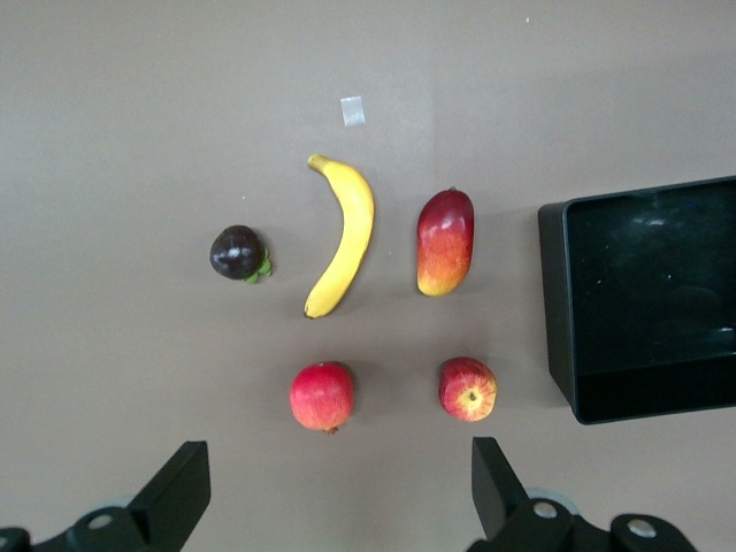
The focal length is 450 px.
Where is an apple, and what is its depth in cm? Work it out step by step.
Location: (466, 380)
Opposite edges: (463, 420), (472, 358)
Apparent span = sqrt((472 - 463)^2 + (420 - 358)^2) = 63 px
Actual span ≈ 7.3 cm
Depth = focal length * actual span / apparent span = 450 * 7.3 / 63 = 52.1 cm
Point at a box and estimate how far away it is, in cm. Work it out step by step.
Location: (639, 261)
Opposite edges: (636, 191), (652, 414)
Apparent span = sqrt((652 - 636)^2 + (414 - 191)^2) = 224 px
Actual span ≈ 25.0 cm
Depth = focal length * actual span / apparent span = 450 * 25.0 / 224 = 50.2 cm
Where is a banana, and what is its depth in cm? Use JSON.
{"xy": [351, 189], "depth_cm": 49.6}
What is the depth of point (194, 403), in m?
0.583
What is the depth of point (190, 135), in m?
0.516
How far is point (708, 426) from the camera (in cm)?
57.5
